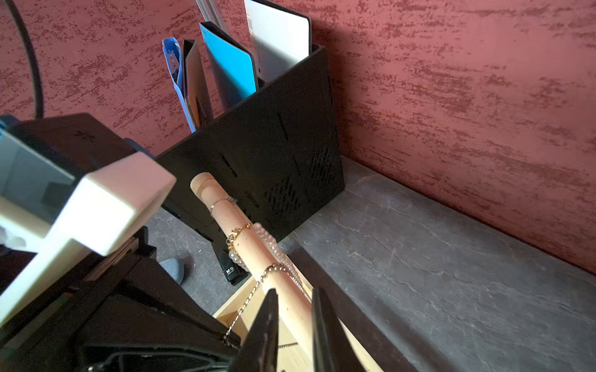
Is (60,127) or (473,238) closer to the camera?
(60,127)

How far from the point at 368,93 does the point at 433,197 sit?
0.225 metres

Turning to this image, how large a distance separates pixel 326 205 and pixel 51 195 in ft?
1.311

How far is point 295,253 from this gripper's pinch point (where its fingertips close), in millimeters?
314

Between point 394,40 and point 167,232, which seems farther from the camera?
point 167,232

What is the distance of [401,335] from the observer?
289mm

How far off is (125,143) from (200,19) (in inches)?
23.70

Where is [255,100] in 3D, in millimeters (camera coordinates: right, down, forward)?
(-42, -82, 226)

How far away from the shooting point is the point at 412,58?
0.269 metres

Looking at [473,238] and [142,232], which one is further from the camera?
[473,238]

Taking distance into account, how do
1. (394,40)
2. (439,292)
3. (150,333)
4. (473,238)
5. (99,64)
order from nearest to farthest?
(150,333) < (394,40) < (439,292) < (473,238) < (99,64)

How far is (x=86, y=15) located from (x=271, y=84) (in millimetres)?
473

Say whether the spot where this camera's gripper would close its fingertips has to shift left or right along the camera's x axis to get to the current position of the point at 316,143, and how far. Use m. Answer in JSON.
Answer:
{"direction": "right", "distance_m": 0.034}

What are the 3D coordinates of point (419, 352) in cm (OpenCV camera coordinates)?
(16.5, 21.0, 27.4)

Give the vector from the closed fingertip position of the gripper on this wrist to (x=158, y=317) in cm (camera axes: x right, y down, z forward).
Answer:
(-7.6, 2.0, 2.1)

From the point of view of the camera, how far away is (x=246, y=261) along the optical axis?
0.480ft

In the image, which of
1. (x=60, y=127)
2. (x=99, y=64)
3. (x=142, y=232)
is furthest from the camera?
(x=99, y=64)

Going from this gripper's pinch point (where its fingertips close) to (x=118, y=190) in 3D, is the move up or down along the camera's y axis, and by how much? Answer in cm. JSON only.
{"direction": "up", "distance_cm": 4.8}

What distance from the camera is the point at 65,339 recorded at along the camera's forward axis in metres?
0.092

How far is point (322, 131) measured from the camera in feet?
1.037

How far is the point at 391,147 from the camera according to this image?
1.301ft

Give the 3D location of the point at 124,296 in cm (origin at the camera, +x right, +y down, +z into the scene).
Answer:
(-9.4, 6.0, 11.6)

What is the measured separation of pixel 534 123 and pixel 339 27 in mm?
263

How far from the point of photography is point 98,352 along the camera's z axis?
9.9cm

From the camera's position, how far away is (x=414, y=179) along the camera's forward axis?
40.8 cm

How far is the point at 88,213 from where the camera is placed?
0.075 meters
